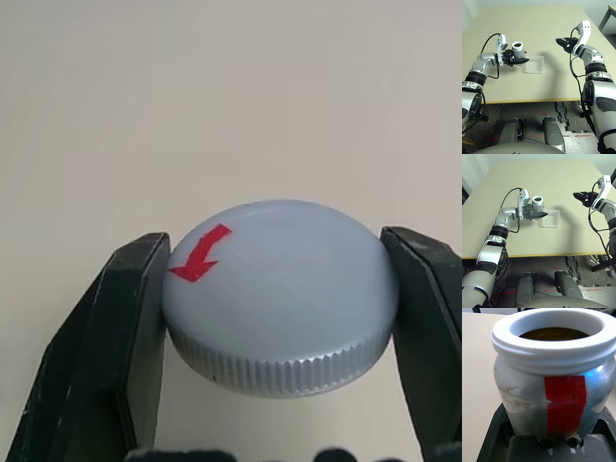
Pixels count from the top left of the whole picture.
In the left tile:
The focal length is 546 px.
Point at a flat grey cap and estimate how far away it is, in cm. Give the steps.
Location: (280, 293)
Opposite edges: (163, 299), (397, 299)
Size in the image = 397 − 163 = 234 px
True size ≈ 4.8 cm
Distance from the camera = focal length × true size ÷ size in the image = 546 × 4.8 ÷ 234 = 11.2 cm
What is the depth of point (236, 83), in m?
0.342
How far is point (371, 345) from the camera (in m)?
0.104
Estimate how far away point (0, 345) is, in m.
0.236
